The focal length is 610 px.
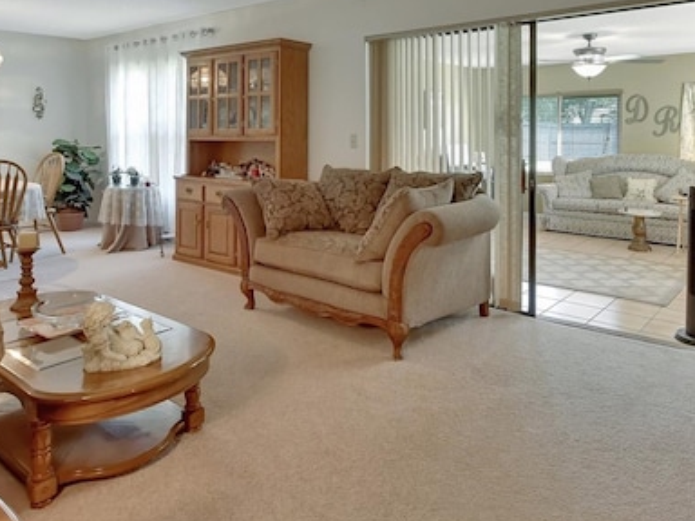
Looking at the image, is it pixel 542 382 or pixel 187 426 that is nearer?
pixel 187 426

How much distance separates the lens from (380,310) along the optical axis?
3.34 m

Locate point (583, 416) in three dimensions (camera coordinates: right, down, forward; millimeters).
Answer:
(995, 655, 2571)

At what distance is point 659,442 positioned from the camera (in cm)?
235

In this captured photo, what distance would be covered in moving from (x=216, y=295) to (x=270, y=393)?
6.15ft

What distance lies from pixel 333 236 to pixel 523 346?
1.32 meters

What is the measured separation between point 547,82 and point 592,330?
20.1ft

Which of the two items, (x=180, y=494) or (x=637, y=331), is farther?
(x=637, y=331)

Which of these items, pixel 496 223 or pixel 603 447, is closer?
pixel 603 447

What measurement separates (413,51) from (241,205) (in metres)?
1.71

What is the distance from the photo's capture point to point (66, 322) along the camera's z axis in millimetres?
2578

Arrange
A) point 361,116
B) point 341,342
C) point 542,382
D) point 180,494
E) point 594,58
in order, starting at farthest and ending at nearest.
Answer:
point 594,58, point 361,116, point 341,342, point 542,382, point 180,494

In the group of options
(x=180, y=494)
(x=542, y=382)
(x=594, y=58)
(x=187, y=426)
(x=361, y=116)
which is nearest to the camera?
(x=180, y=494)

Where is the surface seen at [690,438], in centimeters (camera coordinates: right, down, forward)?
(134, 69, 237)

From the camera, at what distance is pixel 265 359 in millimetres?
3298

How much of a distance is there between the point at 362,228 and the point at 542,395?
5.43ft

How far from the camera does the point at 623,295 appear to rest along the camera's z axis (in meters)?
4.64

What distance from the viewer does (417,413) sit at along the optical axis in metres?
2.65

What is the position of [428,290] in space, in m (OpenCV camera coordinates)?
(0.45, 0.16, 3.42)

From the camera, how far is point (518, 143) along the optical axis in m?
3.99

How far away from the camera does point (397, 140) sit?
4.70m

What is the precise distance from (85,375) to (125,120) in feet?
19.0

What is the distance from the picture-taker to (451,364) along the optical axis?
3195mm
